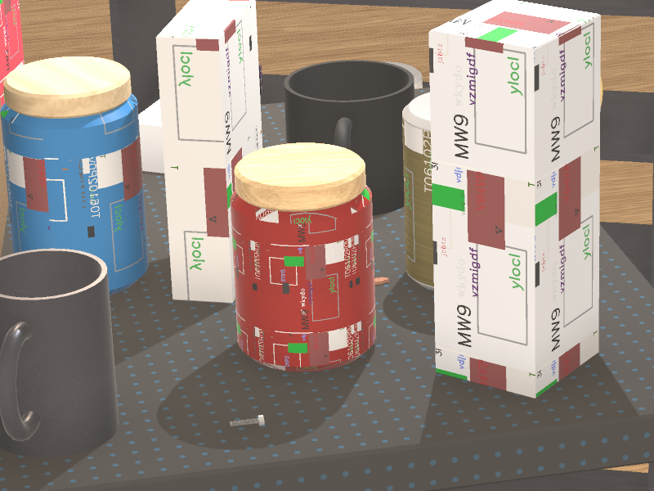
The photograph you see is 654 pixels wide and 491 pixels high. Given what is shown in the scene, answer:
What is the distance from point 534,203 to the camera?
1352 mm

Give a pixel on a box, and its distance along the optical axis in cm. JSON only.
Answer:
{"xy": [516, 193], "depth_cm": 135.7}

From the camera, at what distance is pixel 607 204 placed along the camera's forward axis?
3.65 meters

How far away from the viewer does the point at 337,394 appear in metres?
1.41

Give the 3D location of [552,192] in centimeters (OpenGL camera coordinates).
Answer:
(12.2, 2.9, -136.6)

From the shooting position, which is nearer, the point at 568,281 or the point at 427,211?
the point at 568,281

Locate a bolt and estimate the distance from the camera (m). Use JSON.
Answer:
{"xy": [247, 421], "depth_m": 1.376}

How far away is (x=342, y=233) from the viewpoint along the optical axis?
1409 mm

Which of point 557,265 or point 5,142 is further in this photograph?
point 5,142

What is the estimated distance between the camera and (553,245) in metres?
1.38

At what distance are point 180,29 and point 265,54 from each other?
287.4cm

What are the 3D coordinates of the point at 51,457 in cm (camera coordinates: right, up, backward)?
(-14.8, -11.4, -135.2)

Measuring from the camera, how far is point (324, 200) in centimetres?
140.0

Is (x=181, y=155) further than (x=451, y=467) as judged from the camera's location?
Yes

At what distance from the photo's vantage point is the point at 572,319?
4.641 feet

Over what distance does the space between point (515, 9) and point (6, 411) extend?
0.35 m

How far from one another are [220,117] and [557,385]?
0.26m

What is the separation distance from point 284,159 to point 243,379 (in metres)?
0.13

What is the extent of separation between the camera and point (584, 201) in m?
1.40
